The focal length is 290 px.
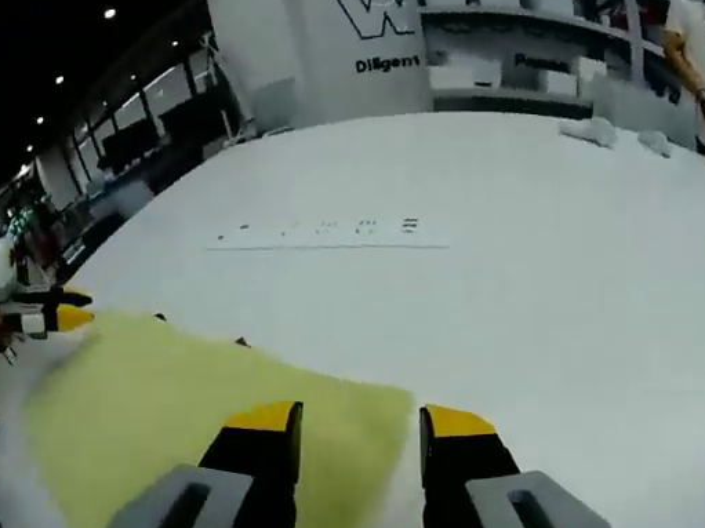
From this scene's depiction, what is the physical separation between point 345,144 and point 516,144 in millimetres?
334

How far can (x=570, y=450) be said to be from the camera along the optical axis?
0.300 feet

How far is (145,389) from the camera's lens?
0.169 m

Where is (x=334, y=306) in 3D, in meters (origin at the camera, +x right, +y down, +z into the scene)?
(-0.013, 0.031, 0.210)

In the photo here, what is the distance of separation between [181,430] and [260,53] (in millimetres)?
2472

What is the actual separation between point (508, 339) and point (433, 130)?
512 millimetres

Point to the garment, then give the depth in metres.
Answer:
[174, 410], 0.152 metres

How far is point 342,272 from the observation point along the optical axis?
0.239 meters

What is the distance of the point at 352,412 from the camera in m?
0.140

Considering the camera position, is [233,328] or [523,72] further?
[523,72]

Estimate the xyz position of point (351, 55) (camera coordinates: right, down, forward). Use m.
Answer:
(-0.013, -1.693, 1.922)

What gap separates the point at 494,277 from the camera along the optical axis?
7.77 inches

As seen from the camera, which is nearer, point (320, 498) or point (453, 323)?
point (320, 498)

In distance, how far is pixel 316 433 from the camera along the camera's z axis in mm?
132

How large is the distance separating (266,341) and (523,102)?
7.822ft

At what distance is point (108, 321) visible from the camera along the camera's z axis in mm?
252

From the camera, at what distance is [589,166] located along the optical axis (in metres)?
0.320

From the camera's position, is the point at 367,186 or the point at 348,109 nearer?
the point at 367,186
